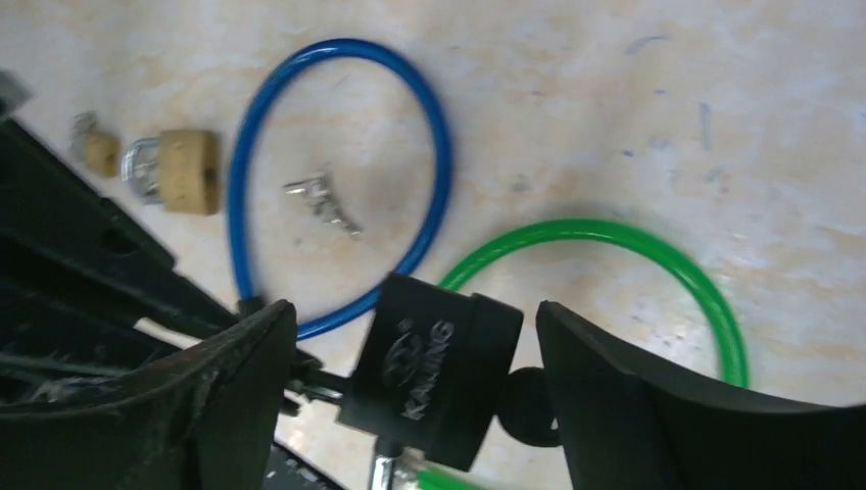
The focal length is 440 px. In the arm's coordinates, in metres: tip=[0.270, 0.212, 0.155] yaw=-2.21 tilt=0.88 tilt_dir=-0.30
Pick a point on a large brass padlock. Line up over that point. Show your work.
Large brass padlock: at (170, 179)
Going straight down, the gripper lands at: (421, 308)
Error right in the picture ~ -0.269 m
Error up in the picture ~ 0.065 m
Picture right, in the arm's axes = (cos(yaw), sin(yaw)) = (cos(-2.21), sin(-2.21)) = (-0.597, -0.803)
Picture up, in the arm's axes = (-sin(yaw), cos(yaw)) = (0.803, -0.597)
Move = error right * picture right + error up * picture up = -0.269 * (-0.597, -0.803) + 0.065 * (0.803, -0.597) = (0.213, 0.177) m
New position = tip + move = (0.270, 0.212) + (0.213, 0.177) = (0.483, 0.389) m
Distance to move = sqrt(0.213**2 + 0.177**2) = 0.277 m
Lined up to begin with (within 0.02 m)? 0.277 >= 0.02, so no
